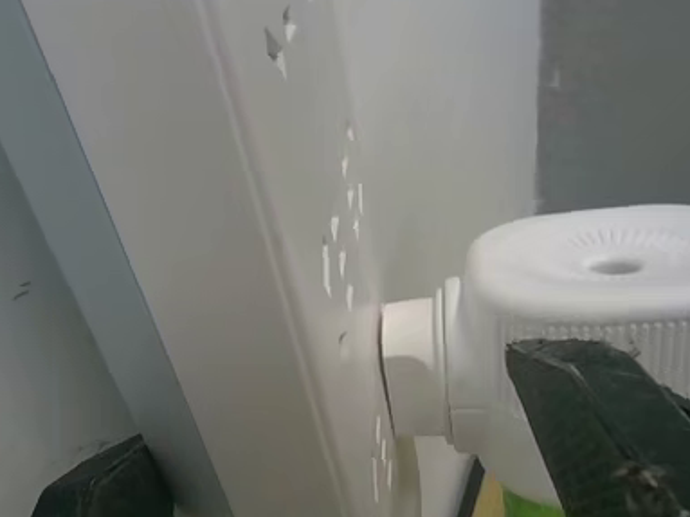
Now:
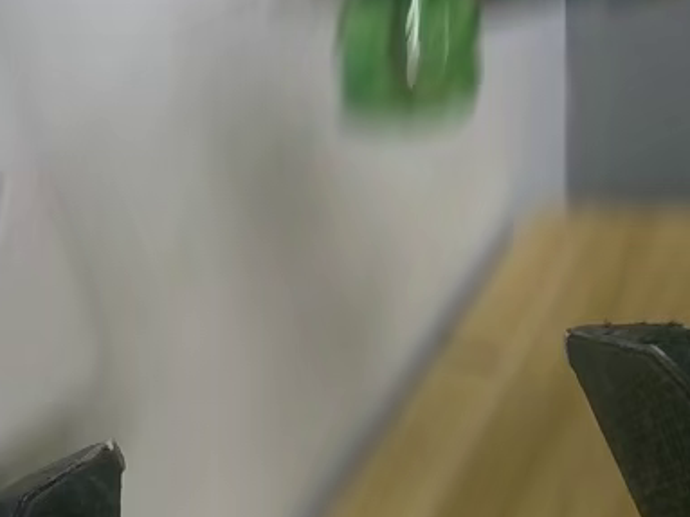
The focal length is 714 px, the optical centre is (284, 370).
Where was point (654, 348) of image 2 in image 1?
on the gripper
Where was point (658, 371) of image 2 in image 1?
on the gripper
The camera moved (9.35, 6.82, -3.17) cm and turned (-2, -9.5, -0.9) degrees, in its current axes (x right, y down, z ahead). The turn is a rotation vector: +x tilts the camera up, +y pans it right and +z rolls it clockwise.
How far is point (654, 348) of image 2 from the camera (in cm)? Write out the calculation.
Same point in image 1: it moves with the camera, so can't triangulate
Estimated depth ~ 8.3 cm
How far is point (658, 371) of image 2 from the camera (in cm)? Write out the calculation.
Same point in image 1: it moves with the camera, so can't triangulate
Estimated depth ~ 8.0 cm
